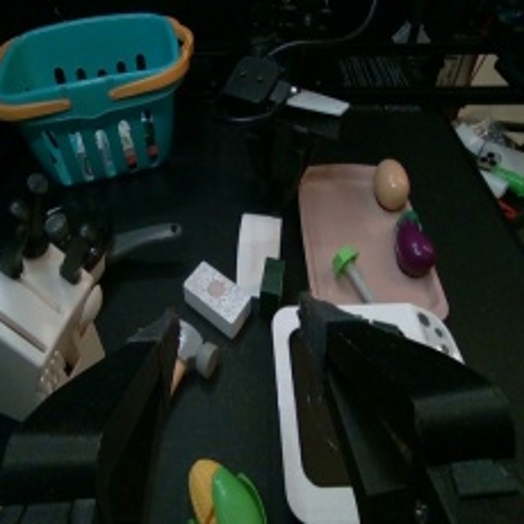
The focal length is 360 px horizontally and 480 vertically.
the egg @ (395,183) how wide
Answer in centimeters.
4.1 cm
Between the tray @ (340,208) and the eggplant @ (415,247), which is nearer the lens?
the eggplant
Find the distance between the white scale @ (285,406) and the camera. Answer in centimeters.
30.0 cm
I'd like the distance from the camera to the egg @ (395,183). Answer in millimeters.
454 mm
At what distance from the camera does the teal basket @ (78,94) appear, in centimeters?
42.7 cm
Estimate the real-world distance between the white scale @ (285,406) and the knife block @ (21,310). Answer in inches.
8.3 in
